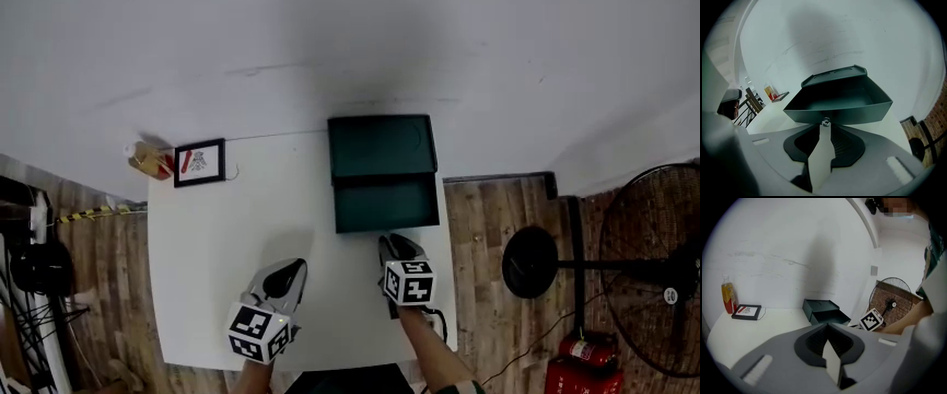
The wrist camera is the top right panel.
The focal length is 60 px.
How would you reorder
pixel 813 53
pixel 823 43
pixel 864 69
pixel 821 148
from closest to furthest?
pixel 821 148 → pixel 864 69 → pixel 823 43 → pixel 813 53

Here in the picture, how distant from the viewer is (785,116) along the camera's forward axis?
0.216 m

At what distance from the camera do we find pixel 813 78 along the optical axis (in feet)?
0.895

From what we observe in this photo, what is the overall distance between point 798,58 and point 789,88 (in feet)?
0.816

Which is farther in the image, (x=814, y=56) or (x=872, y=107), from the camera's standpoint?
(x=814, y=56)

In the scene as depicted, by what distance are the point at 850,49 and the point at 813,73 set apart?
0.238 meters

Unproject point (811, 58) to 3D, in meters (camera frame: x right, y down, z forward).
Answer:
(-0.074, -0.203, 0.278)

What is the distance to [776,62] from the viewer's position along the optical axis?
1.020ft

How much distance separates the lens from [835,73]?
242mm

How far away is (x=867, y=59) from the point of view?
22.0 centimetres

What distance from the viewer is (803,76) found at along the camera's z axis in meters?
0.342

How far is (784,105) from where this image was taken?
29.4cm

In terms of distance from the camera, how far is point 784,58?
291 millimetres

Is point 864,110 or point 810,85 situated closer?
point 864,110

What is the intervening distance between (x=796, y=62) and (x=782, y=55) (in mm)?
123

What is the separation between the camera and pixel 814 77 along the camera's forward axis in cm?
28.7

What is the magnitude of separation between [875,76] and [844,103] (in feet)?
0.855

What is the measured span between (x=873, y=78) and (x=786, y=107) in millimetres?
421

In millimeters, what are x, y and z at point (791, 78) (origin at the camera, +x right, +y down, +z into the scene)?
(-236, -129, 367)

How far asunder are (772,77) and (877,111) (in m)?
0.690

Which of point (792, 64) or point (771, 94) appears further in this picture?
point (771, 94)

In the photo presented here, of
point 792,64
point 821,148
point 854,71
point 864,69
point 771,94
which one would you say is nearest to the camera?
point 821,148

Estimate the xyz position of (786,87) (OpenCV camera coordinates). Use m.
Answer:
(-0.323, -0.078, 0.423)
